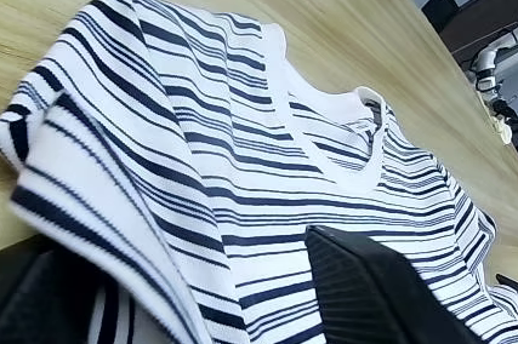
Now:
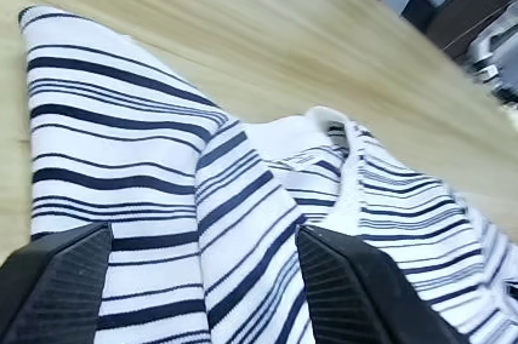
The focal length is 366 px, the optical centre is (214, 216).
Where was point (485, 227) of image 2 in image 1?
[459, 193]
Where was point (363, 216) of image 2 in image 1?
[383, 171]
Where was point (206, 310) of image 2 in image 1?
moved
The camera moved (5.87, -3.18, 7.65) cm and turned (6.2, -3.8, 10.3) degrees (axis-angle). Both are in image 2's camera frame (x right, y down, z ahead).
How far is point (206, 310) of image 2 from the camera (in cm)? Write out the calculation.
In image 1: it moved, so can't triangulate
Depth ~ 11.6 cm
